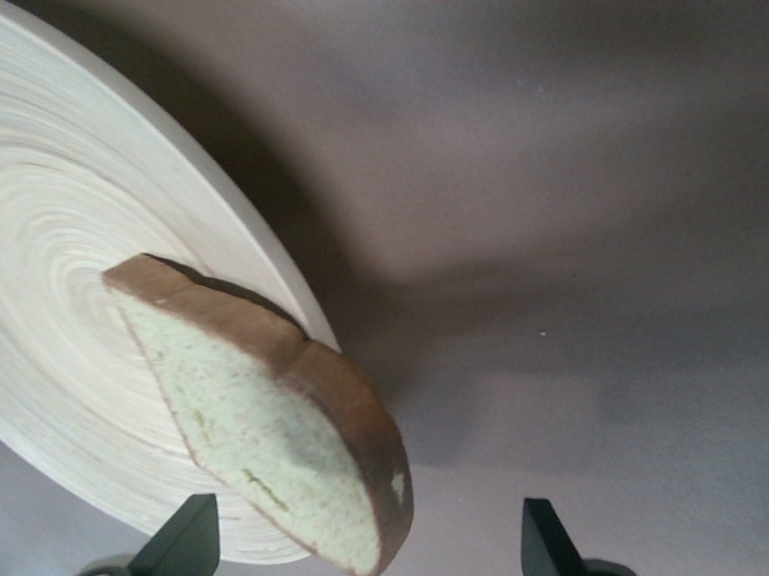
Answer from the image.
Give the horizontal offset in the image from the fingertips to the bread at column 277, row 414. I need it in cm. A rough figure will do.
left: 3
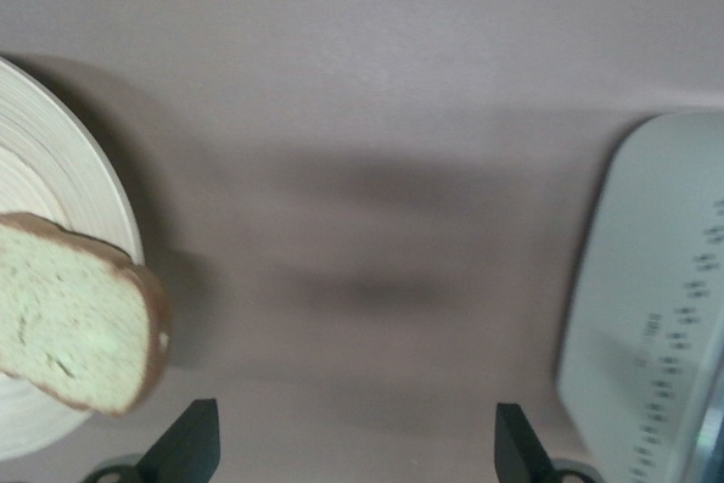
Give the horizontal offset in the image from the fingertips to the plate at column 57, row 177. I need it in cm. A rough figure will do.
left: 23
